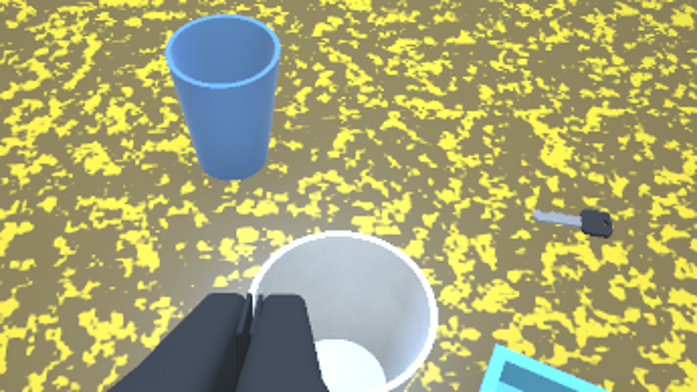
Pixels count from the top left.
Comparing the key at (584, 221) with the cup at (358, 318), the nearer to the camera is the cup.
Comparing the surface at (61, 316) with the surface at (489, 41), the nearer to the camera is the surface at (61, 316).
Comparing the surface at (526, 172) with the surface at (128, 306), the nearer to the camera is the surface at (128, 306).
As the crow flies, the cup at (358, 318) to the surface at (128, 306) is 13.2 cm.
The estimated depth of the surface at (239, 37) from the camera is 45.6 cm.
Straight-line distance, the key at (584, 221) to the surface at (489, 41): 18.5 cm.
The distance from the camera to the surface at (13, 334) is 40.6 cm.
From the lens, the surface at (524, 277) is about 44.8 cm away.
